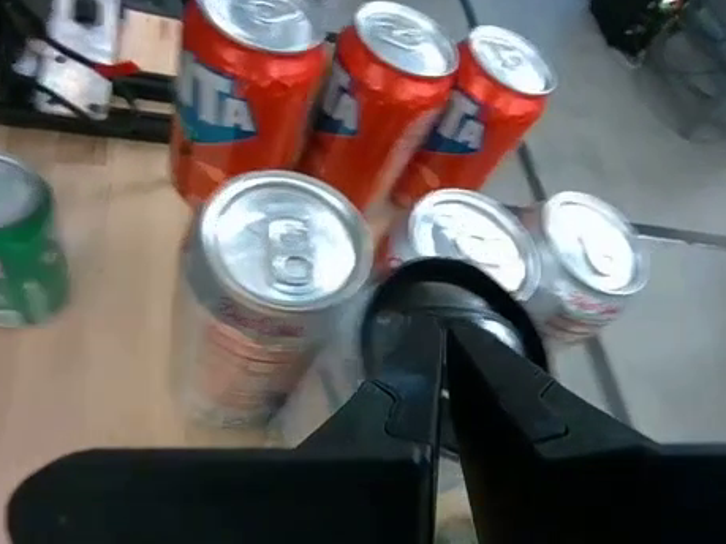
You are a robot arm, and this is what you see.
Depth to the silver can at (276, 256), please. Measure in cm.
16 cm, roughly.

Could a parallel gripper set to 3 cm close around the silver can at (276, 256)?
No

